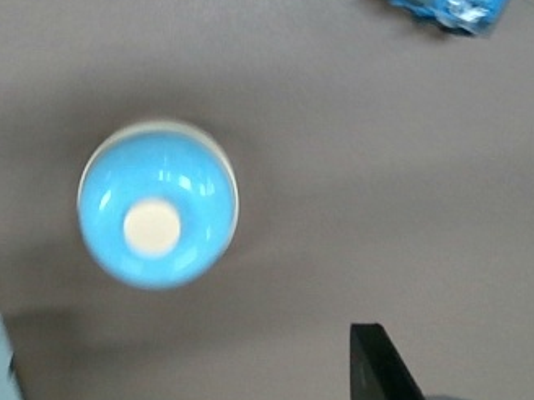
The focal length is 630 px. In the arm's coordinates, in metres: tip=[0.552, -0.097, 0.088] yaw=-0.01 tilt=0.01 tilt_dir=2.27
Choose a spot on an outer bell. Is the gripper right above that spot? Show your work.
Outer bell: pixel (157, 204)
Going straight down, the gripper lands at: (174, 260)
Offset right in the picture ≈ -0.005 m
Offset up in the picture ≈ 0.021 m
Picture right, in the arm's axes = (cos(yaw), sin(yaw)) = (cos(-0.01), sin(-0.01)) = (1.000, -0.010)
Picture up, in the arm's axes = (-sin(yaw), cos(yaw)) = (0.010, 1.000)
Move = offset right × picture right + offset up × picture up = -0.005 × (1.000, -0.010) + 0.021 × (0.010, 1.000) = (-0.005, 0.021) m
Goal = tip + move = (0.552, -0.097) + (-0.005, 0.021) = (0.547, -0.076) m
Length of the move = √((-0.005)² + 0.021²) = 0.022 m
Lined up (within 0.02 m)? 0.022 ≥ 0.02, so no
